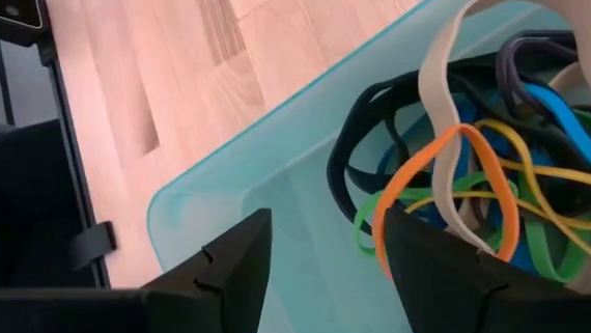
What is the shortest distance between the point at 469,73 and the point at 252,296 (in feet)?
0.44

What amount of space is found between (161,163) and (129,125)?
47 millimetres

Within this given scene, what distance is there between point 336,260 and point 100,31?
0.27 meters

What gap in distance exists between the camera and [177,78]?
25.0cm

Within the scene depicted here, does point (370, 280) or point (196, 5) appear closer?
point (370, 280)

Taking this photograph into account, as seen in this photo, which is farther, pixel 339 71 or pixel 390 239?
pixel 339 71

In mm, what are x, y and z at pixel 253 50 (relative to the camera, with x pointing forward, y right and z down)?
(223, -28, -77)

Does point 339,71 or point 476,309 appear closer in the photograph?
point 476,309

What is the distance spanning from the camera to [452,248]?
0.08 metres

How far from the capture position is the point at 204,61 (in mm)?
240

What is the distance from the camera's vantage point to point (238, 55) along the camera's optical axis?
8.97 inches

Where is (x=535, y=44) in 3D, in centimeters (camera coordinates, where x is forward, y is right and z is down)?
(13.7, 9.8, -5.0)

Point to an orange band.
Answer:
(418, 161)

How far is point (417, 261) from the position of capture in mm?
83

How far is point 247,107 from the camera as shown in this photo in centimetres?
22.5

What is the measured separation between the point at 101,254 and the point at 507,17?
317 mm

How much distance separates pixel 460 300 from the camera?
6.6 cm

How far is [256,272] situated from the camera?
0.08 meters
